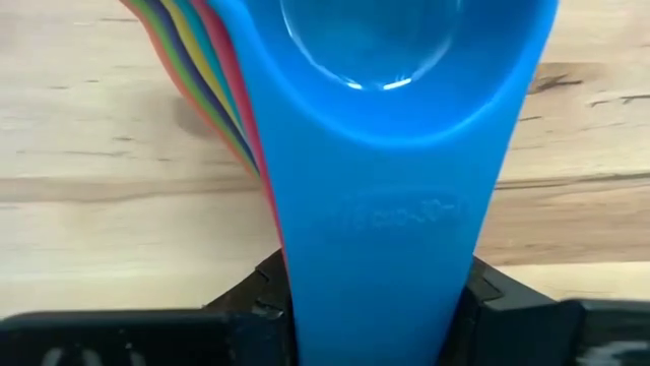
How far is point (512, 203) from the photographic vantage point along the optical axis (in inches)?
5.64

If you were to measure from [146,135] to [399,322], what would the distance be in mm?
113

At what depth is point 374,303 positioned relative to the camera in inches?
2.56

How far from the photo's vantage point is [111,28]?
0.381ft

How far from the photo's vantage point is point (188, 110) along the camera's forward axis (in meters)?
0.12

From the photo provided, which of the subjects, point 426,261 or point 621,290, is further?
point 621,290

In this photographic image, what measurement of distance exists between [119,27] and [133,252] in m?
0.09

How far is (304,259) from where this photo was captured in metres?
0.06

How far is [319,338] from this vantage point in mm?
69

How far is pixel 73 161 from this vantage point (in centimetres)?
12.6

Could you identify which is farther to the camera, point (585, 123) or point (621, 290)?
point (621, 290)

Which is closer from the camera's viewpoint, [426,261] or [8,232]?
[426,261]

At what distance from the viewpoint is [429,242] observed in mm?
60

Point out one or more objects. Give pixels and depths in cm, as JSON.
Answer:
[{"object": "stacked handles", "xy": [381, 275], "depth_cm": 6.2}]

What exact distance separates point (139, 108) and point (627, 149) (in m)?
0.20

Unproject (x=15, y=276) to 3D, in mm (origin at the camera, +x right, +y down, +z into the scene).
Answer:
(-131, 38, 135)

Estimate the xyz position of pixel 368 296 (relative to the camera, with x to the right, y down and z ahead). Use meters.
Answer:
(0.007, 0.022, 0.064)

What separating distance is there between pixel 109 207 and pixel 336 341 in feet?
0.37
